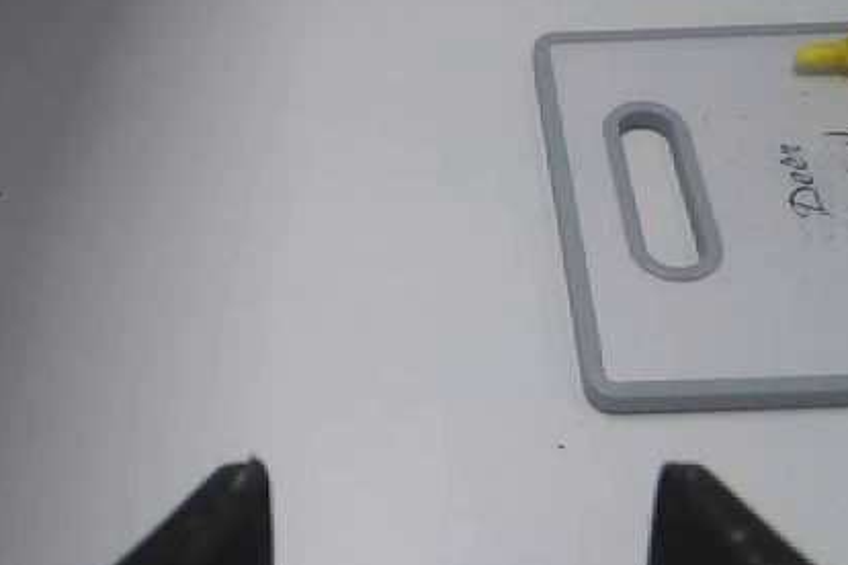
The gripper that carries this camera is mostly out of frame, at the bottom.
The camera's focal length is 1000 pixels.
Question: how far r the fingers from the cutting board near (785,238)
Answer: 0.356 m

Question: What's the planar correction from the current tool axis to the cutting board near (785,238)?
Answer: 0.146 m right, 0.068 m down

